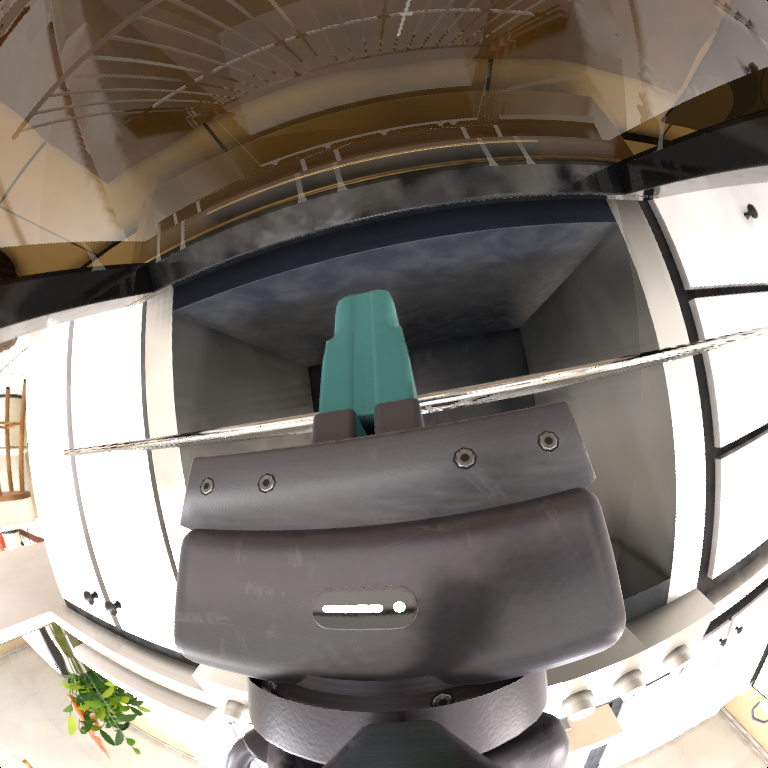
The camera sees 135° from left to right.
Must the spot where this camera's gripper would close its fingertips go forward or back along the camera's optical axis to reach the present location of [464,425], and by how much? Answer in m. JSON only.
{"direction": "back", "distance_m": 0.063}

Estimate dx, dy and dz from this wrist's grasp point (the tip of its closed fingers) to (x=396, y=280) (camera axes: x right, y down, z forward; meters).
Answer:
(0.022, -0.123, 0.314)

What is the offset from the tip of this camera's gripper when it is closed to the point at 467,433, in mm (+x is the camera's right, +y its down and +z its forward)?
(21, 32, -64)

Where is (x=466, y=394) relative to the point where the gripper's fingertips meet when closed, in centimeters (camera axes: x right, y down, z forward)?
(4.2, 2.7, 1.6)

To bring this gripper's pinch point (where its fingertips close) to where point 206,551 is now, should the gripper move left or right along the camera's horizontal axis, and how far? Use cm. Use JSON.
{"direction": "left", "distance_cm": 3.5}

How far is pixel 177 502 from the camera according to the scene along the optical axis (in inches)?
14.02

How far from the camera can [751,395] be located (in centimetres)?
28.9

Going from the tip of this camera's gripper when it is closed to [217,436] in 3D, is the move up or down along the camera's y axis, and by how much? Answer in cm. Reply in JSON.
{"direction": "down", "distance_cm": 5.1}

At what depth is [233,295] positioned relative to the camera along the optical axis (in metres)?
0.388

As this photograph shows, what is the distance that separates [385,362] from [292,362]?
0.761 meters

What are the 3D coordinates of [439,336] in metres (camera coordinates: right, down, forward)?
(0.141, -0.121, 0.818)

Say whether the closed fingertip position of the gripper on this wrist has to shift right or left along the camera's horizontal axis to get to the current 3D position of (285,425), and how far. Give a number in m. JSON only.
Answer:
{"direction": "left", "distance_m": 0.045}

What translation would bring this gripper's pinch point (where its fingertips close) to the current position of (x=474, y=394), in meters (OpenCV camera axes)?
(0.045, 0.027, 0.016)

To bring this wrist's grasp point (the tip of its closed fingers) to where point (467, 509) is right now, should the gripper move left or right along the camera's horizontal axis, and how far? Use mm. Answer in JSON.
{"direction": "right", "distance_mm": 19}

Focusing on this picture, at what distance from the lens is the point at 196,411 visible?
413 mm

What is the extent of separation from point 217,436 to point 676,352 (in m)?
0.261

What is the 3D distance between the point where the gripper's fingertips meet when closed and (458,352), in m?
0.765

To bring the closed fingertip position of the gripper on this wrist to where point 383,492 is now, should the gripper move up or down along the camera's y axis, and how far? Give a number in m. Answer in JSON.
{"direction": "down", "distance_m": 0.043}

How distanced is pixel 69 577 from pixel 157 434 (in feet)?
1.979

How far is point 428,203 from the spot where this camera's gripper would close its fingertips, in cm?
23.6
